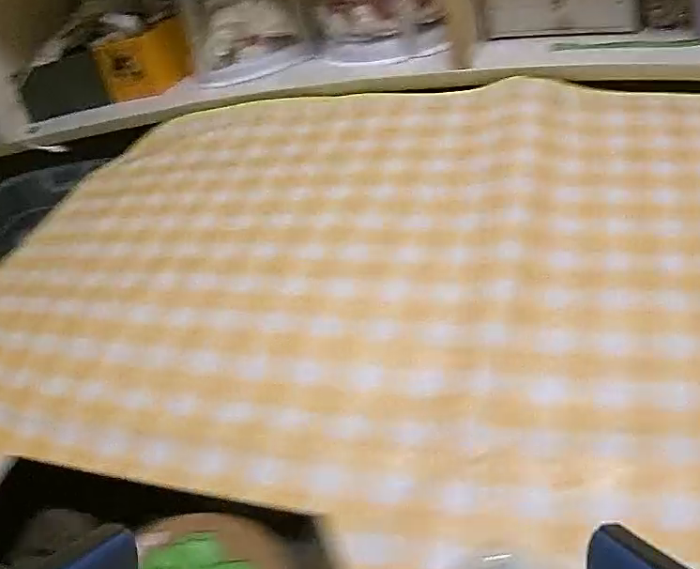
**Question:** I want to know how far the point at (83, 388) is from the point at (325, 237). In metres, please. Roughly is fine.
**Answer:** 0.22 metres

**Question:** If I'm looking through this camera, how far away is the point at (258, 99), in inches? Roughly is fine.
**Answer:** 31 inches

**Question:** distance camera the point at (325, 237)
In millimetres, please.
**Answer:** 560 millimetres

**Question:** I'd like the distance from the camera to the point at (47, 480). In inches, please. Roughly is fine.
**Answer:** 14 inches

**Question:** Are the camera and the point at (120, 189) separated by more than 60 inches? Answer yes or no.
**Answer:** No

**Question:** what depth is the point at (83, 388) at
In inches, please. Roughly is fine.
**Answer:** 19 inches

